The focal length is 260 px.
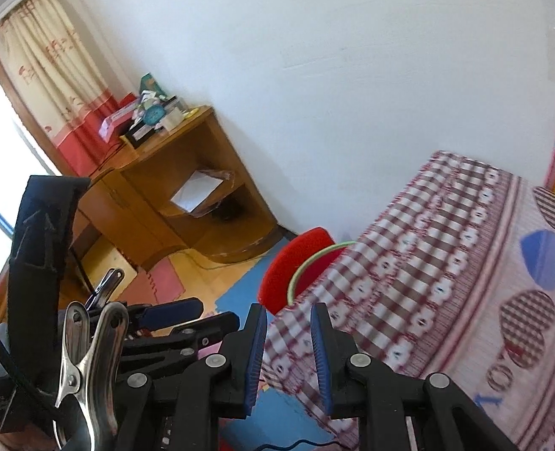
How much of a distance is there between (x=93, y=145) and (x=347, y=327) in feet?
6.385

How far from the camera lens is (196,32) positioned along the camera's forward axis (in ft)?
1.913

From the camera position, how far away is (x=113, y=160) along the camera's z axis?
1.264m

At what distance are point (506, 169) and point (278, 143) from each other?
609 millimetres

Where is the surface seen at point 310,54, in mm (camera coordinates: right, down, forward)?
(56, -323, 412)

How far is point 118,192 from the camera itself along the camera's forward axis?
1.346 meters

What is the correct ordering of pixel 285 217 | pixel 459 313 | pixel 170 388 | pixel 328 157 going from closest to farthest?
pixel 170 388 < pixel 459 313 < pixel 328 157 < pixel 285 217

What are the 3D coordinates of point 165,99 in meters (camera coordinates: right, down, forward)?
(-0.556, -0.626, 1.100)

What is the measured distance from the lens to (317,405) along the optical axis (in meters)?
0.194

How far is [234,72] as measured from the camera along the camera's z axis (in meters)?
0.625

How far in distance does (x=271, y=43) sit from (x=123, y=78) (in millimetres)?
1707

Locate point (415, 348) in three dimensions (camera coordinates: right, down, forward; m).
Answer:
(0.124, 0.109, 0.194)

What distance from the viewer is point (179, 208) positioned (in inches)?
48.40

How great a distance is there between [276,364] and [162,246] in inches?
66.83

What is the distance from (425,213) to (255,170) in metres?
0.844

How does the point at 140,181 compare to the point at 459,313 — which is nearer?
the point at 459,313

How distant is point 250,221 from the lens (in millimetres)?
1474

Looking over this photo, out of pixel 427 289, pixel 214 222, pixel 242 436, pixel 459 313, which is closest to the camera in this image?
pixel 459 313

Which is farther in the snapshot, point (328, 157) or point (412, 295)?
point (328, 157)

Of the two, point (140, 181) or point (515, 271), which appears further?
point (140, 181)

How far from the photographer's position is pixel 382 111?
397 mm

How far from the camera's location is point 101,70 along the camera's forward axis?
135.9cm

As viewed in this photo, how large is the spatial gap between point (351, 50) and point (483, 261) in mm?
363
